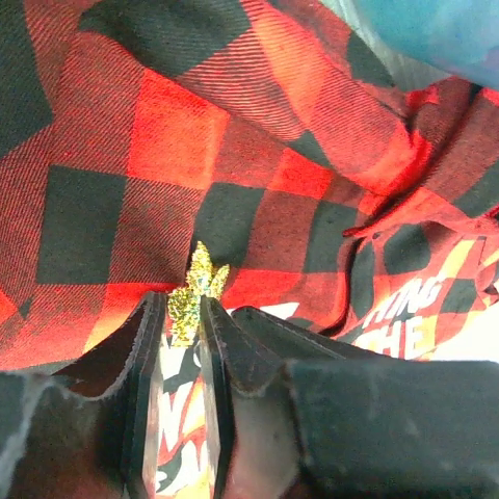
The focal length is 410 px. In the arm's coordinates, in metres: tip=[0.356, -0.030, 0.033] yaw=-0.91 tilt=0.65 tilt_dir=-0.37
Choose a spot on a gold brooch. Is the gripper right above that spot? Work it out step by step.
Gold brooch: at (206, 280)
Going straight down, the gripper lands at: (180, 300)
Gap right in the image ≈ 0.012 m
Gap up in the image ≈ 0.003 m
Image right, in the arm's axes = (cos(yaw), sin(yaw)) = (cos(-0.91), sin(-0.91)) = (0.614, -0.790)
Image up, in the arm's axes = (-sin(yaw), cos(yaw)) = (0.790, 0.614)
Move = gap right × image right + gap up × image up = 0.012 × (0.614, -0.790) + 0.003 × (0.790, 0.614) = (0.010, -0.008) m
New position = tip + move = (0.356, -0.030) + (0.010, -0.008) = (0.366, -0.038) m
Length of the move = √(0.010² + (-0.008)²) = 0.013 m
Lined up (within 0.02 m)? 0.013 < 0.02, so yes
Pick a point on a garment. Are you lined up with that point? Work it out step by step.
Garment: at (54, 148)
Going straight down, the gripper lands at: (180, 300)
Gap right in the image ≈ -0.033 m
Gap up in the image ≈ 0.060 m
Image right, in the arm's axes = (cos(yaw), sin(yaw)) = (cos(-0.91), sin(-0.91)) = (0.614, -0.790)
Image up, in the arm's axes = (-sin(yaw), cos(yaw)) = (0.790, 0.614)
Move = gap right × image right + gap up × image up = -0.033 × (0.614, -0.790) + 0.060 × (0.790, 0.614) = (0.027, 0.063) m
New position = tip + move = (0.356, -0.030) + (0.027, 0.063) = (0.383, 0.033) m
Length of the move = √(0.027² + 0.063²) = 0.069 m
Lined up (within 0.02 m)? 0.069 ≥ 0.02, so no
